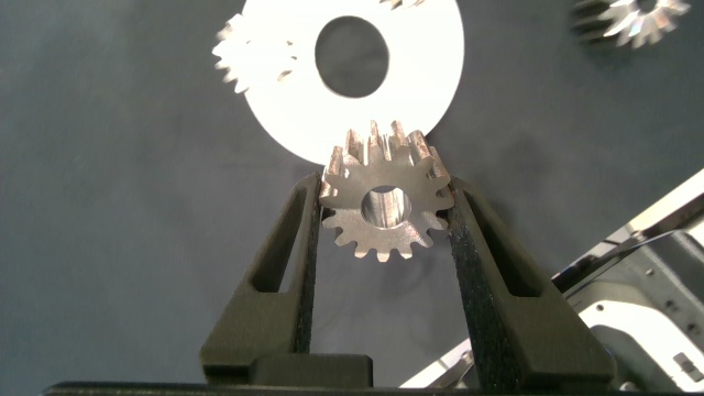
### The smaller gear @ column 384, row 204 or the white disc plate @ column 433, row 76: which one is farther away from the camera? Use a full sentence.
Measured from the camera, the farther of the smaller gear @ column 384, row 204 and the white disc plate @ column 433, row 76 is the white disc plate.

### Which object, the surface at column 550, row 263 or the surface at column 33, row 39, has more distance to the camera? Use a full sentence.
Of the surface at column 550, row 263 and the surface at column 33, row 39, the one with the larger depth is the surface at column 550, row 263.

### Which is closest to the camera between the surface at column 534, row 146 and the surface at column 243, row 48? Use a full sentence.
When the surface at column 534, row 146 and the surface at column 243, row 48 are compared by distance to the camera, the closer is the surface at column 243, row 48.

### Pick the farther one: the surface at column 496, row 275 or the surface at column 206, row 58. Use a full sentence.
From the camera's viewpoint, the farther of the surface at column 496, row 275 and the surface at column 206, row 58 is the surface at column 206, row 58.

